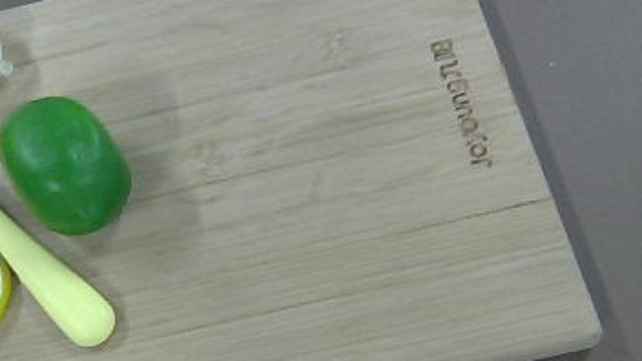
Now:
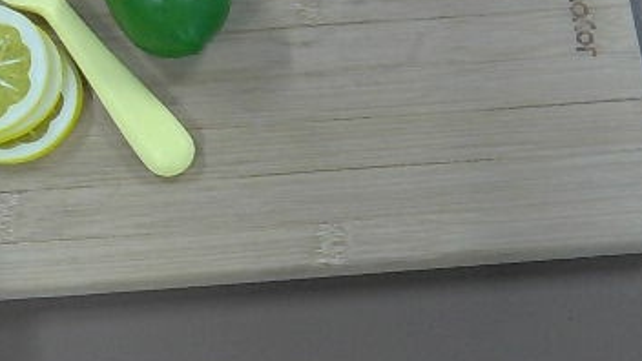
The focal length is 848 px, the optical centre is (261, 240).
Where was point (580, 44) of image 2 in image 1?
[475, 157]
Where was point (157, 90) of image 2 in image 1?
[76, 265]
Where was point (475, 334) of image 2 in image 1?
out of view
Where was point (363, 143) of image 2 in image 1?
[275, 285]
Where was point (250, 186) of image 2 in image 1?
[172, 344]
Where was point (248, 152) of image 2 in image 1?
[167, 311]
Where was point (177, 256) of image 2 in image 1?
out of view
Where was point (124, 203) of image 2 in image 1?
out of view
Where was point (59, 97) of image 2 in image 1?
out of view
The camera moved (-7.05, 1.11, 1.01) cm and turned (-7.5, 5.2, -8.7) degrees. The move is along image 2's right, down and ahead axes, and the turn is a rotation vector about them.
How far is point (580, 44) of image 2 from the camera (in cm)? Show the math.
In image 1: (475, 157)
Lens distortion: small
With the camera's turn undone = (475, 157) rotated by (7.5, -5.2, 8.7) degrees = (417, 74)
Parallax in x = 417 - 580 = -163 px
Pixels from centre = 417 - 261 = 156 px
Depth = (focal length * move right - pixels from centre * move ahead) / parallax = (848 * (-7.05) - 156 * 1.01) / (-163) = (-5978.4 - 157.56) / (-163) = -6135.96 / (-163) = 37.6 cm
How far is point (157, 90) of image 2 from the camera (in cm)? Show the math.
In image 1: (76, 265)
Lens distortion: small
With the camera's turn undone = (76, 265) rotated by (7.5, -5.2, 8.7) degrees = (-1, 118)
Parallax in x = -1 - 157 = -158 px
Pixels from centre = -1 - 261 = -262 px
Depth = (focal length * move right - pixels from centre * move ahead) / parallax = (848 * (-7.05) - (-262) * 1.01) / (-158) = (-5978.4 - (-264.62)) / (-158) = -5713.78 / (-158) = 36.2 cm
